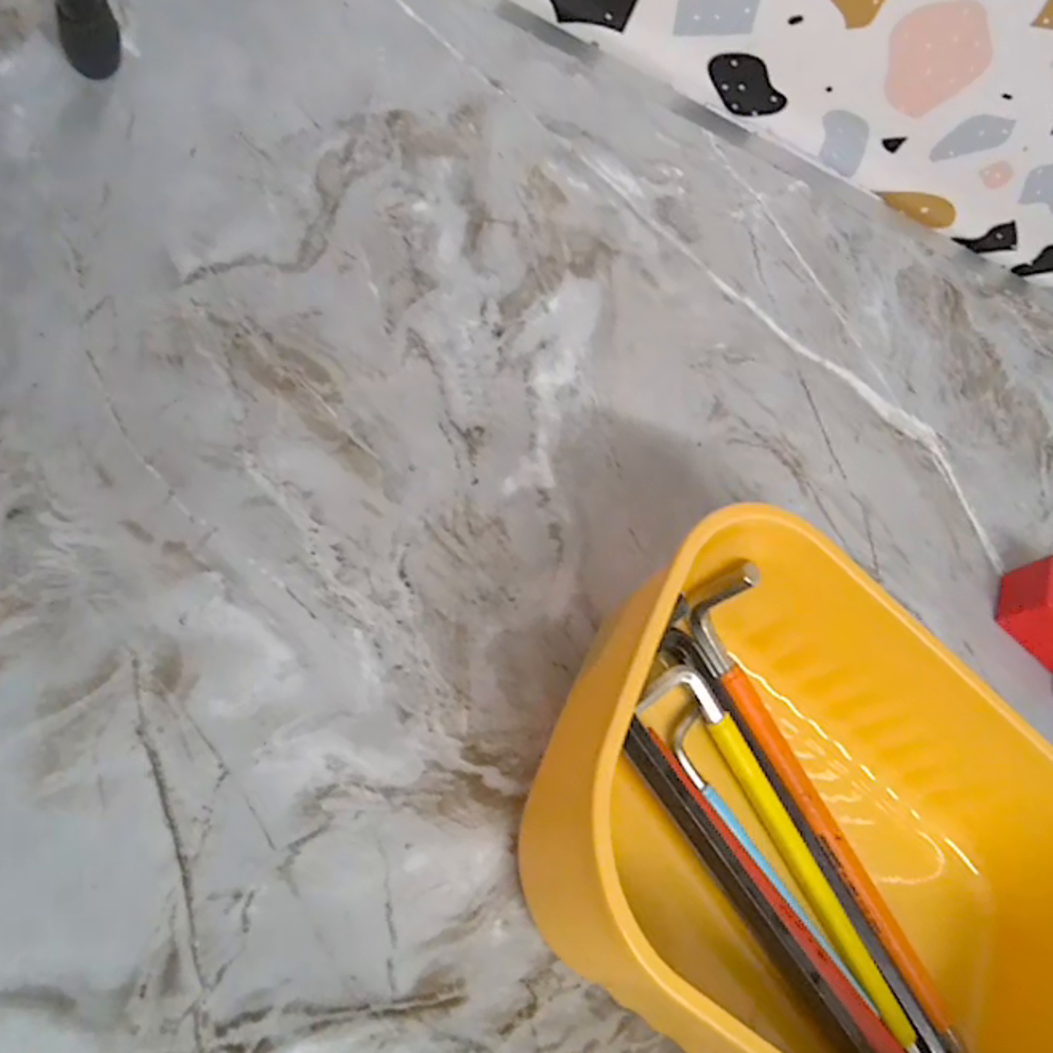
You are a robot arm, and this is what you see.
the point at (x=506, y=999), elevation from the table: 0.0 in
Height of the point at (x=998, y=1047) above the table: 0.7 in
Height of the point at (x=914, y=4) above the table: 2.8 in
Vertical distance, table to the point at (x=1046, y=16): 3.8 in
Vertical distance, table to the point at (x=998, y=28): 3.2 in
